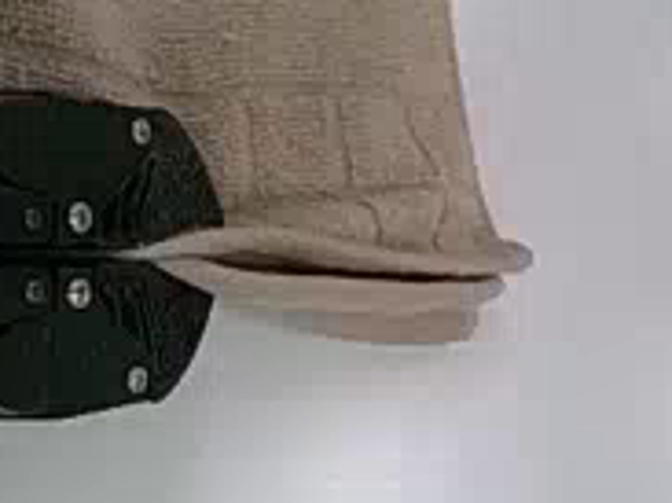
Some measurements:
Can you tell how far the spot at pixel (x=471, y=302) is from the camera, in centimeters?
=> Depth: 26.9 centimeters.
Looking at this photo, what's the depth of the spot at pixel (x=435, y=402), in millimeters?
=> The spot at pixel (x=435, y=402) sits about 274 millimeters away.
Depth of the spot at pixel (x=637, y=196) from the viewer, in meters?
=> Roughly 0.345 meters.
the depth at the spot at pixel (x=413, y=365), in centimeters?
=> About 27.0 centimeters.
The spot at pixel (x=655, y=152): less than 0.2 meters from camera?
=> no
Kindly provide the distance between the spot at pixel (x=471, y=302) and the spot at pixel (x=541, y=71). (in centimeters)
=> approx 10.7 centimeters
